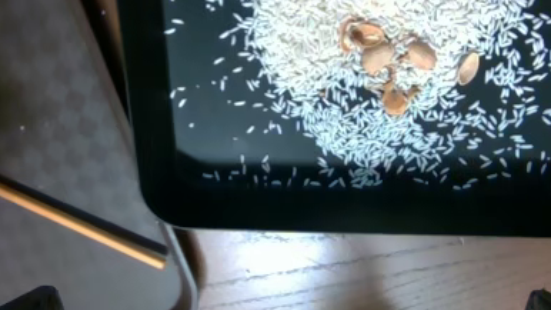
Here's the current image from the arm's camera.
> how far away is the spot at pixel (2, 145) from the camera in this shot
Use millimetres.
Estimated at 303 mm.
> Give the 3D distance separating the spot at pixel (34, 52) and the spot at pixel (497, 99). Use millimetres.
It comes to 273 mm.
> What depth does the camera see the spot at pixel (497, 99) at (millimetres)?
The spot at pixel (497, 99) sits about 262 mm away.
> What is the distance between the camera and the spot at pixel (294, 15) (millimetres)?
256 mm from the camera.
